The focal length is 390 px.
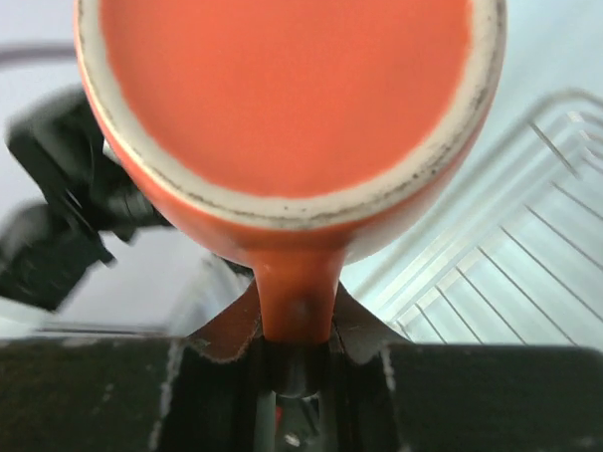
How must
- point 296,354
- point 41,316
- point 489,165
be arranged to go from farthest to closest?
point 489,165
point 41,316
point 296,354

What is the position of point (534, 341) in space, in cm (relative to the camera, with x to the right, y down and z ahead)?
(21.8, 10.8, 36.3)

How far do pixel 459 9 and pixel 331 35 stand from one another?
0.077ft

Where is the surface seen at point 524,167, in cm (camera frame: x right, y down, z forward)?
(23.3, -6.1, 40.5)

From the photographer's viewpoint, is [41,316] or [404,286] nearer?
[41,316]

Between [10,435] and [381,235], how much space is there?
60 mm

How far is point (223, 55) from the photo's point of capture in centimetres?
6.8

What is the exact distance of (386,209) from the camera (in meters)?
0.065

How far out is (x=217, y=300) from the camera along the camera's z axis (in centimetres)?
73.6

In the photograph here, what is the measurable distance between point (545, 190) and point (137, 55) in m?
0.418

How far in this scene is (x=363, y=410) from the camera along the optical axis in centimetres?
4.9

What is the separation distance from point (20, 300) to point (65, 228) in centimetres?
6.5

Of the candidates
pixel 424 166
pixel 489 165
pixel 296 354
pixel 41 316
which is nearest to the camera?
pixel 424 166

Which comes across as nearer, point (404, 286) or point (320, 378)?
point (320, 378)

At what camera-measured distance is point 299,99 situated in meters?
0.067

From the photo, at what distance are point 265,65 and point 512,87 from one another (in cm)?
45.5

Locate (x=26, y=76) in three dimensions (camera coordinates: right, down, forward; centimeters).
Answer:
(-33.5, -18.2, 46.5)

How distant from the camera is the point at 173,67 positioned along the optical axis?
68 mm

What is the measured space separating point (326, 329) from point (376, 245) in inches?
0.84

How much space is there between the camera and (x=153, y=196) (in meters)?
0.073

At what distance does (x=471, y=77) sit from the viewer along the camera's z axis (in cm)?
6.7

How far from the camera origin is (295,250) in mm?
69

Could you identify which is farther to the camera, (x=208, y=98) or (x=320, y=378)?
(x=320, y=378)
